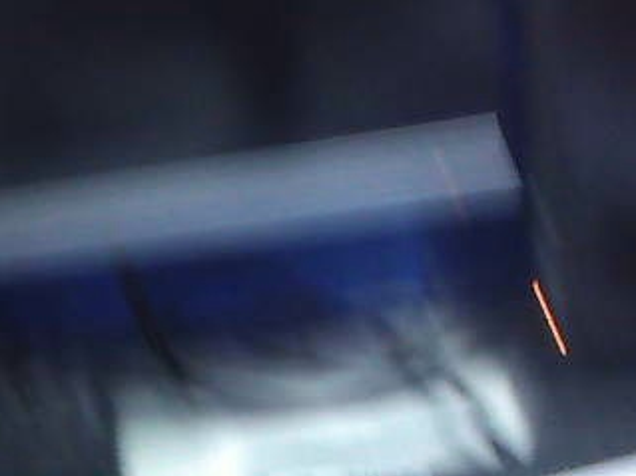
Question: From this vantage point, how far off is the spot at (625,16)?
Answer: about 36.7cm

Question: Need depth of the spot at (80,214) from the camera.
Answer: about 39.0cm

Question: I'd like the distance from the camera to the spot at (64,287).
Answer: about 54.5cm

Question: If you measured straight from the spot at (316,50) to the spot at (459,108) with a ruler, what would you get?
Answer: about 6.5cm

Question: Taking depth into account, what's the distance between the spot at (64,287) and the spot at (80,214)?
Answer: about 16.8cm

